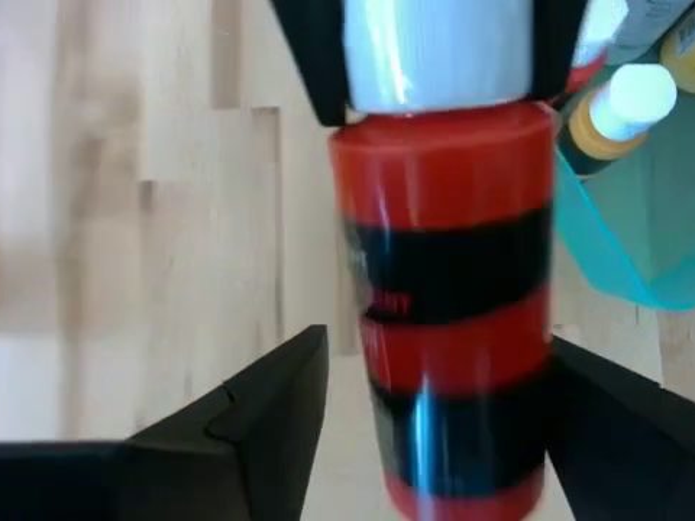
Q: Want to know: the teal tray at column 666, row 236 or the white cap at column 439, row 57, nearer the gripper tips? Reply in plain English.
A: The closer one is the white cap.
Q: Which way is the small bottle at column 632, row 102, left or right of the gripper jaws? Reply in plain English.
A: Right, judging by the image.
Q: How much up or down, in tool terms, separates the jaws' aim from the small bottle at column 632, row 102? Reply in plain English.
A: I'd say 5.3 centimeters up.
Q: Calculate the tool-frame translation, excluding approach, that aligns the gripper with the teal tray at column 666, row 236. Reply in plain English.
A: It's 16.0 centimeters right and 2.5 centimeters down in the gripper's frame.
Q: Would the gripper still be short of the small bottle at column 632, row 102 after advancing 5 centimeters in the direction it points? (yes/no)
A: Yes
